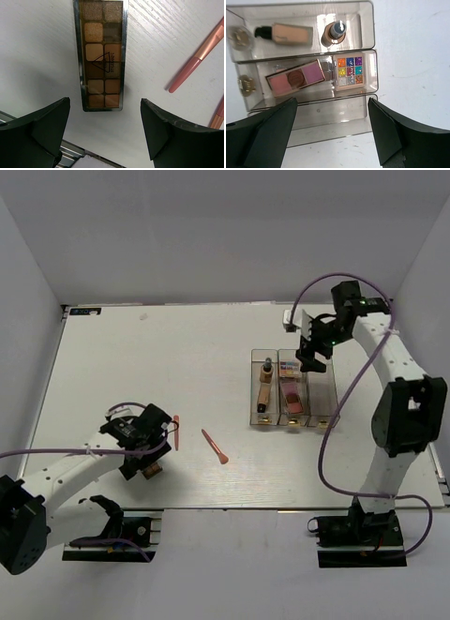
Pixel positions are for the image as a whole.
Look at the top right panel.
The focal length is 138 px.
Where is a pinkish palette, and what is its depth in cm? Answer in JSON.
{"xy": [296, 77], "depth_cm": 26.3}
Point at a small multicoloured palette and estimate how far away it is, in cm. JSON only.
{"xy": [348, 71], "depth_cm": 28.2}
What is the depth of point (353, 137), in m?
0.336
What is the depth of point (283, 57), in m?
0.240
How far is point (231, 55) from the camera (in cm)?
25.6
